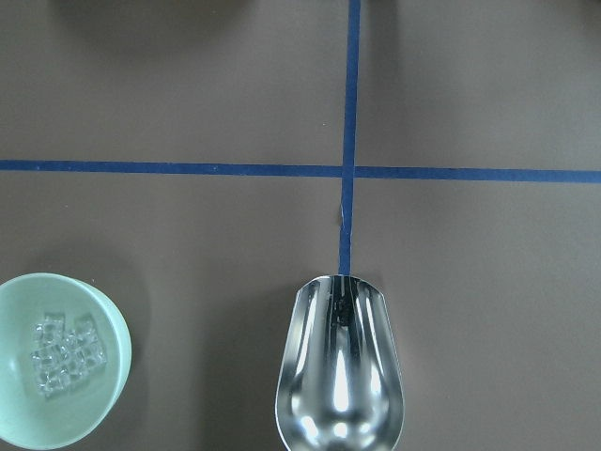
What's the 3D distance the scoop @ (x=341, y=366) to the ice @ (x=61, y=352)? The Euclidean distance from the scoop @ (x=341, y=366) to the ice @ (x=61, y=352) measures 0.249 meters.
What's the range from the camera to the scoop @ (x=341, y=366)? The scoop @ (x=341, y=366) sits 0.344 meters from the camera.
What's the spatial distance between the point at (x=374, y=168) and the bowl @ (x=98, y=412)? The point at (x=374, y=168) and the bowl @ (x=98, y=412) are 0.304 meters apart.
Need depth of the ice @ (x=61, y=352) from the camera. The ice @ (x=61, y=352) lies at roughly 0.386 meters from the camera.
how far away is the point at (x=469, y=324) from the point at (x=238, y=336) Straight-line distance, the point at (x=238, y=336) to the point at (x=469, y=324): 0.197 meters.
The point at (x=244, y=305) closer than 0.6 meters to the lens? yes
